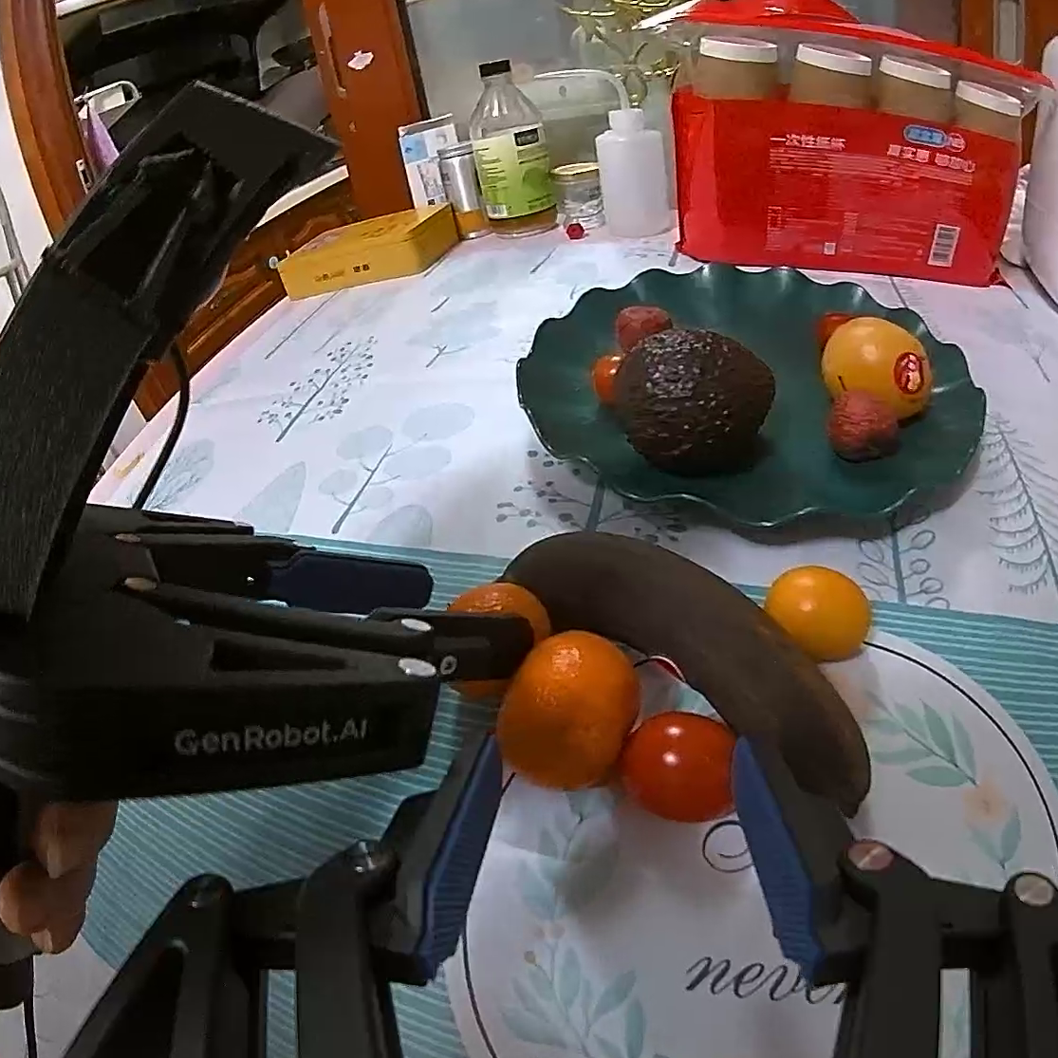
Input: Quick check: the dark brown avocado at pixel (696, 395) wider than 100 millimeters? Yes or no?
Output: no
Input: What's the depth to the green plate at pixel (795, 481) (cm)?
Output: ~24.1 centimeters
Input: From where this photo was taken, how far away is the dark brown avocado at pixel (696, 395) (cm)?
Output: ~20.9 centimeters
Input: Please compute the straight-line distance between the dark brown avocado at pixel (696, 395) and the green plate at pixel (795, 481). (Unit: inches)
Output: ~2.5 inches
